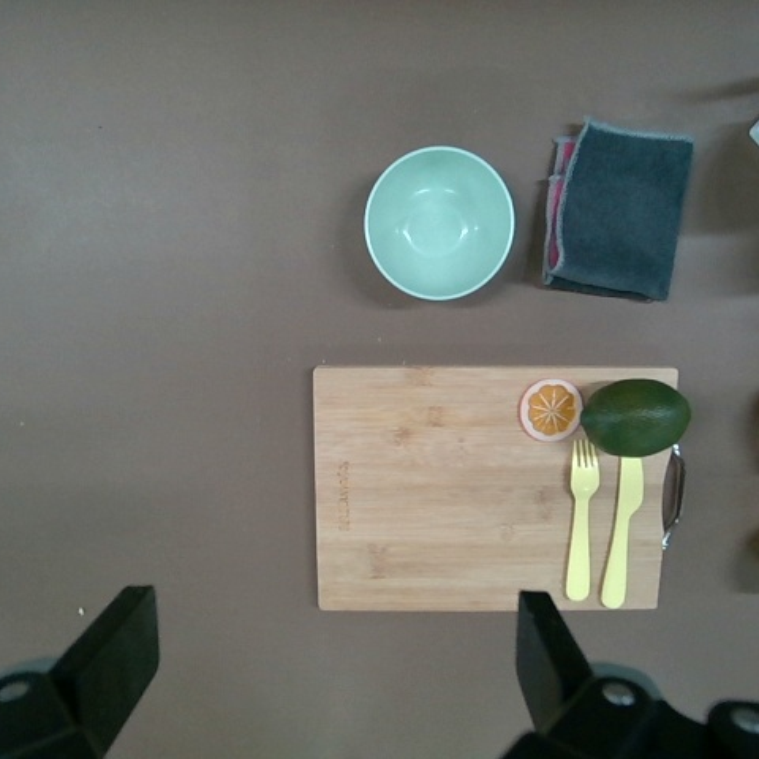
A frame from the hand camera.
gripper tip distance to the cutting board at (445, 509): 16.7in
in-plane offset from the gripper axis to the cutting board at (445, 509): right 2.9in / down 4.3in
